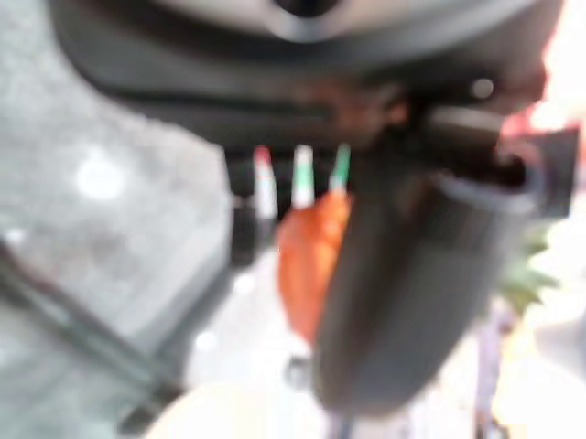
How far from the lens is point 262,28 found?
0.040 metres

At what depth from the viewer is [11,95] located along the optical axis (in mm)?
452

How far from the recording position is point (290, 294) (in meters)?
0.134

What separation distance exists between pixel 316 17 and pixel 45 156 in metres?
0.642

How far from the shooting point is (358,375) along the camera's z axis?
7.4cm

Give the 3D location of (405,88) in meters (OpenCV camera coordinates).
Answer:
(0.017, -0.024, 0.048)

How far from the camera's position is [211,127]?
0.206 feet

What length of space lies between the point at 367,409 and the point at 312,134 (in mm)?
77

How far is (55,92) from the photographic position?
0.487 m

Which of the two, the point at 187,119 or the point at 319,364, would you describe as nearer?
the point at 187,119

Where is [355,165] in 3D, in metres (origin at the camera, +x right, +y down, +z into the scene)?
(0.013, -0.017, 0.072)

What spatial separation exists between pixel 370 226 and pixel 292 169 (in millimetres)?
79

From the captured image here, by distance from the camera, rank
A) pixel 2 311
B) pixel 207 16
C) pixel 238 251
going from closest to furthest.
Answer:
pixel 207 16 < pixel 238 251 < pixel 2 311

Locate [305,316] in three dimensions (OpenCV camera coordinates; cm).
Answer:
(0.0, 3.9, 12.4)

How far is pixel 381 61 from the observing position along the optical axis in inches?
1.69

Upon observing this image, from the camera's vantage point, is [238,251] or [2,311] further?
[2,311]

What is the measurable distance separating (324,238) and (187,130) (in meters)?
0.080

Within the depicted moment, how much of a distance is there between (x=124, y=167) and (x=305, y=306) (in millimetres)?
623

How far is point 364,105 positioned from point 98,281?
0.656 meters

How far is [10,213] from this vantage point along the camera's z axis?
44.9cm

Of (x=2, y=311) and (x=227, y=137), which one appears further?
(x=2, y=311)

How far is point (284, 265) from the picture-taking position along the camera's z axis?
5.57 inches

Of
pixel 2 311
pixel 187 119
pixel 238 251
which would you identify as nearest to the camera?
pixel 187 119
